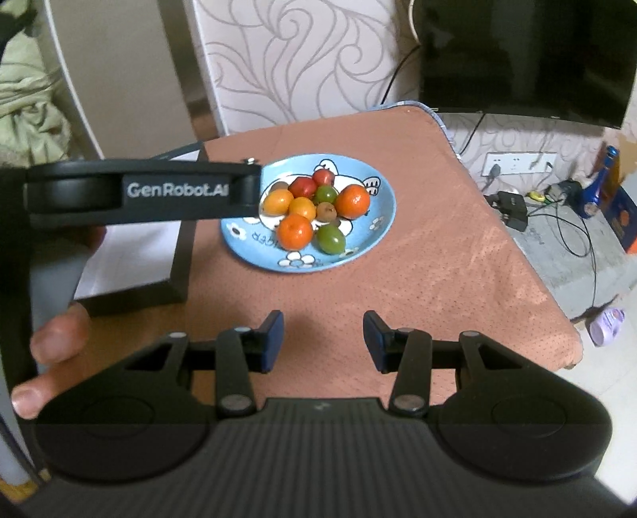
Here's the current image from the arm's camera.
Q: The orange fruit at 352,202 less wide than 6cm? True or false?
A: true
Q: Compute the depth of the brown fruit at 326,212 in camera coordinates.
A: about 33.8cm
